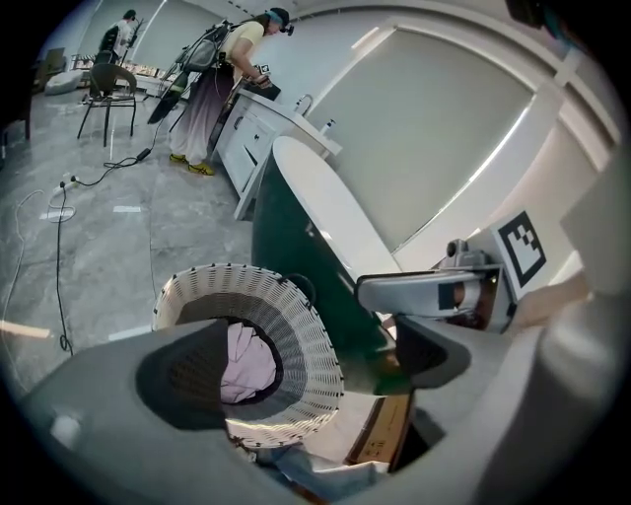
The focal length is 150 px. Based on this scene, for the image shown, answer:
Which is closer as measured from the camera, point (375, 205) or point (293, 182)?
point (293, 182)

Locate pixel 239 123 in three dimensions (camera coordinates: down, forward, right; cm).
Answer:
(-98.7, 91.7, -61.0)

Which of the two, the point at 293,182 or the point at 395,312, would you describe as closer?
the point at 395,312

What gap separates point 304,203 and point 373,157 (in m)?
1.000

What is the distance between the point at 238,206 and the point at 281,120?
62.6 centimetres

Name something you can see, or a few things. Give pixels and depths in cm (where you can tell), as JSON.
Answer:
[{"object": "person", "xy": [221, 79]}, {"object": "white woven basket", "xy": [297, 325]}, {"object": "vanity counter", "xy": [266, 117], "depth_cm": 72.8}, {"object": "wooden box", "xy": [388, 444]}, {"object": "pink cloth", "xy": [247, 361]}, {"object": "chair", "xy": [108, 94]}]

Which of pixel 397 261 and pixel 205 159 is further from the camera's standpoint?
pixel 205 159

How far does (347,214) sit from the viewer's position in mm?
881

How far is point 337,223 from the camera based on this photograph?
825 mm

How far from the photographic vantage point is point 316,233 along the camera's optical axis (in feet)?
1.092

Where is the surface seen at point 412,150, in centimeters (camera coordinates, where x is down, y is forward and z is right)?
(-68.3, 83.7, 69.8)

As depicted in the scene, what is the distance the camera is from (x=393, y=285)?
0.367 feet

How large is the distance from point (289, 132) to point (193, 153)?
0.834 m

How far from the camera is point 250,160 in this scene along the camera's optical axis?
2.758 feet

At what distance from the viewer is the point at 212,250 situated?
29.17 inches

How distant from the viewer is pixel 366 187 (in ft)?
3.506

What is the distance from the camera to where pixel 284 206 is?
14.57 inches
